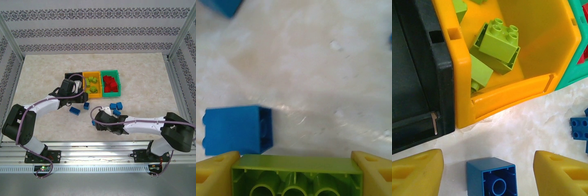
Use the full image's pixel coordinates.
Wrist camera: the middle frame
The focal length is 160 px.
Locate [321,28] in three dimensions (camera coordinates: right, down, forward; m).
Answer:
(0.023, -0.059, 0.136)

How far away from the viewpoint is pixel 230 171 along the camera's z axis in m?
0.075

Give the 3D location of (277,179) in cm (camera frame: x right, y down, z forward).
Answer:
(-0.8, 4.0, 7.7)

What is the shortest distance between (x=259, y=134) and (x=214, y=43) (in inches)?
4.07

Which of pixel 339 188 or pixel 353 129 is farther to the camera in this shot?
pixel 353 129

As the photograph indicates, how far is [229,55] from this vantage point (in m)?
0.145

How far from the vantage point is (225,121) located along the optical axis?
105 mm

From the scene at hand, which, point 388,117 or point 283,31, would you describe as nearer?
point 388,117

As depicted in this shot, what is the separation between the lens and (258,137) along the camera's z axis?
0.100m

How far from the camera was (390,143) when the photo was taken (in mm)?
117

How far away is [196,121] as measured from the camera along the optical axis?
5.58 inches

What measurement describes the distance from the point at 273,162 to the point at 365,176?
4.4 cm

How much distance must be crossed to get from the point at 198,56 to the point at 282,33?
8.3 cm

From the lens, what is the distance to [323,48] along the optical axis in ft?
0.437

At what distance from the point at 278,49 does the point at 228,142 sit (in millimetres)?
85

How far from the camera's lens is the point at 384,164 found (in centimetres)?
7.4

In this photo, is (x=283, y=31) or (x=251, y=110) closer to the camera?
(x=251, y=110)
